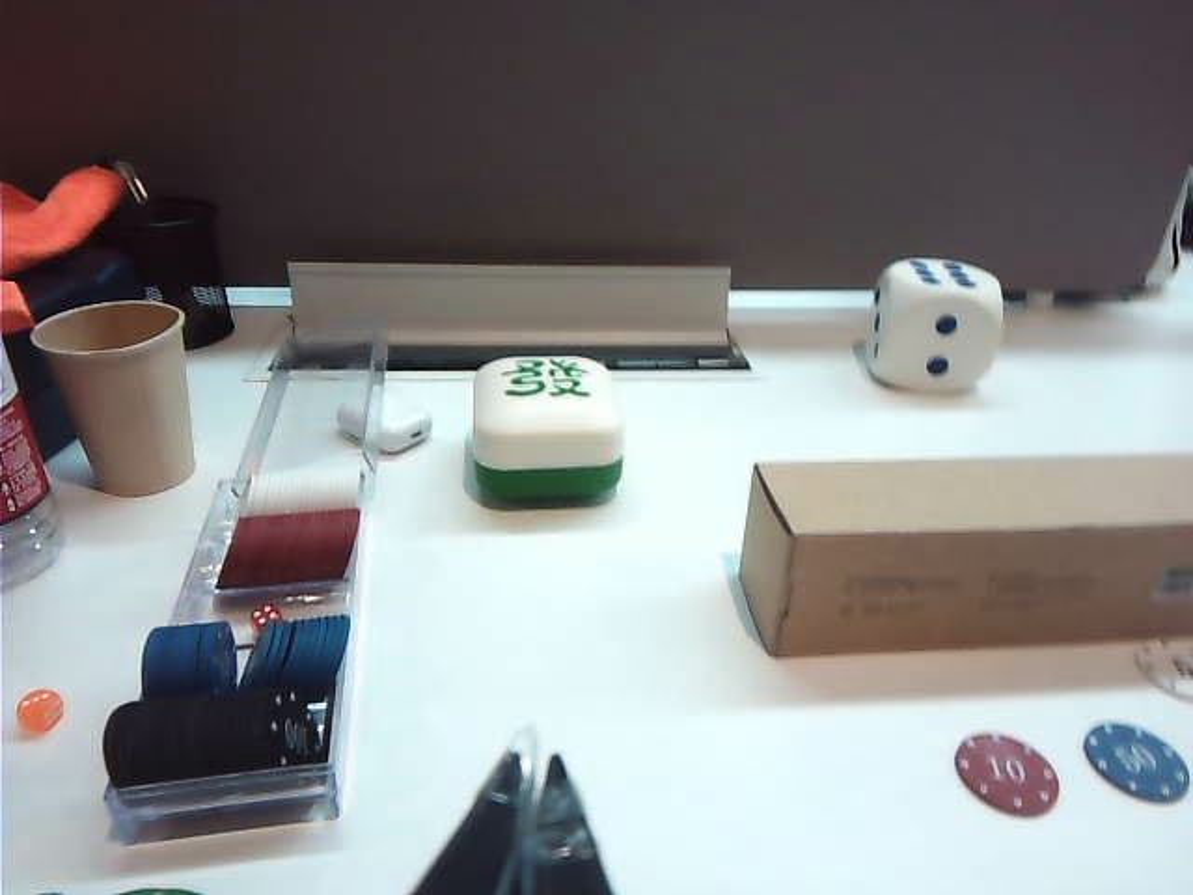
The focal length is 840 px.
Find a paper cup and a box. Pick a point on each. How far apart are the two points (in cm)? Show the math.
Paper cup: pixel (116, 396), depth: about 44.8 cm
Box: pixel (970, 550), depth: about 37.6 cm
Difference in the image plane: about 42.6 cm
Depth difference = 44.8 - 37.6 = 7.2 cm
Distance = sqrt(difference in the image plane^2 + depth difference^2) = sqrt(42.6^2 + 7.2^2) = 43.2 cm
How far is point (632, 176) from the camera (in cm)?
71.5
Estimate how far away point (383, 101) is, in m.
0.667
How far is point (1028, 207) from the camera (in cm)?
76.3
